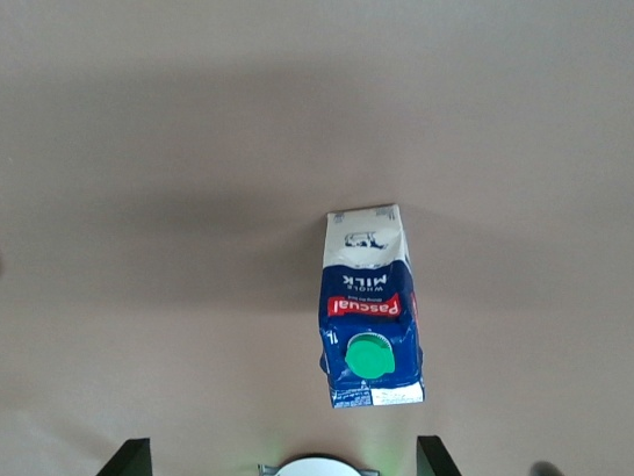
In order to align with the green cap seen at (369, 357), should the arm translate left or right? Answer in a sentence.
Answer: For alignment with the green cap seen at (369, 357), the direction of travel is right.
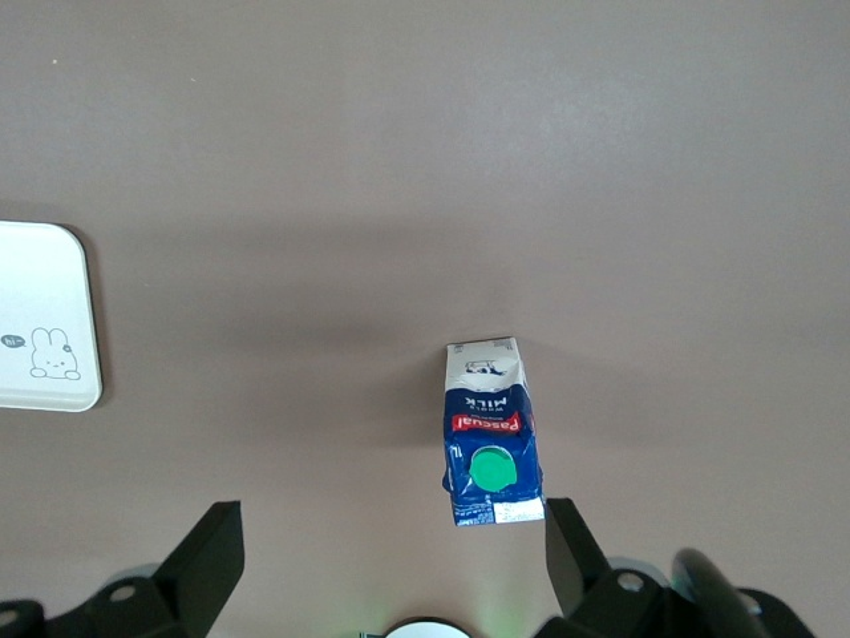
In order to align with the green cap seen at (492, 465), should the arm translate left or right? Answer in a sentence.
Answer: For alignment with the green cap seen at (492, 465), the direction of travel is right.
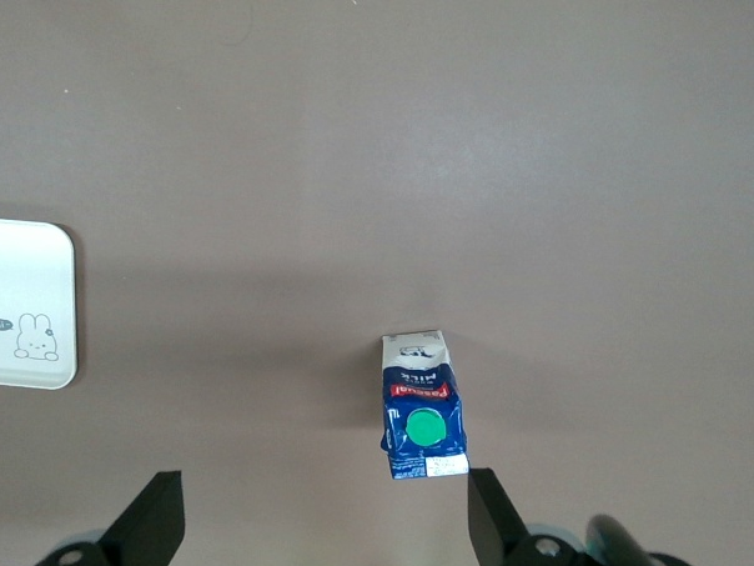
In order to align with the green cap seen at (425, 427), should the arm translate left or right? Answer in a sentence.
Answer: For alignment with the green cap seen at (425, 427), the direction of travel is right.
